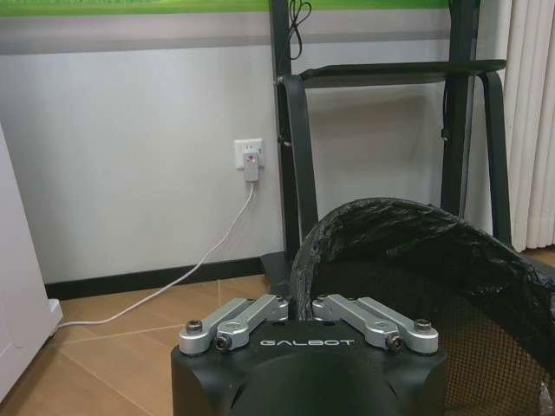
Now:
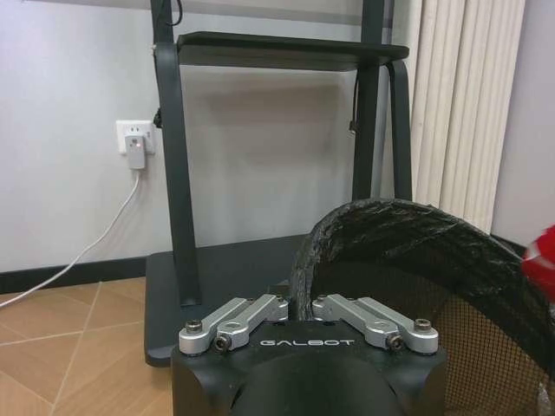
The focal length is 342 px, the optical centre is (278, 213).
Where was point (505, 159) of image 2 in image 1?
out of view
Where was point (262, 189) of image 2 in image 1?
[356, 194]
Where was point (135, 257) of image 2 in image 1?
[247, 258]
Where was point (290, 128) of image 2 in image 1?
[381, 138]
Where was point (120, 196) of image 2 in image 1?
[237, 205]
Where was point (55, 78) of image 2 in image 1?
[189, 109]
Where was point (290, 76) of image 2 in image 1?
[381, 91]
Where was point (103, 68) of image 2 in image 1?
[225, 97]
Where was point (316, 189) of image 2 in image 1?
[404, 192]
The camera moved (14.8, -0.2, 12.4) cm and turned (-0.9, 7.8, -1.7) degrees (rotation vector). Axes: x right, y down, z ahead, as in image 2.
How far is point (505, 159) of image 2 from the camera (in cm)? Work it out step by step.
In image 1: out of view, so can't triangulate
Depth by eye ≈ 106.1 cm
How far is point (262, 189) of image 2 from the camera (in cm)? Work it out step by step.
In image 1: (356, 194)
Lens distortion: small
Corrected for the turn = (356, 194) rotated by (0.9, -7.8, 1.7) degrees = (309, 191)
Shift in x = 309 - 262 = 47 px
Pixels from centre = 309 - 278 = 31 px
Depth = (focal length * move right - pixels from centre * move ahead) / shift = (342 * 14.8 - 31 * 12.4) / 47 = (5061.6 - 384.4) / 47 = 4677.2 / 47 = 99.5 cm
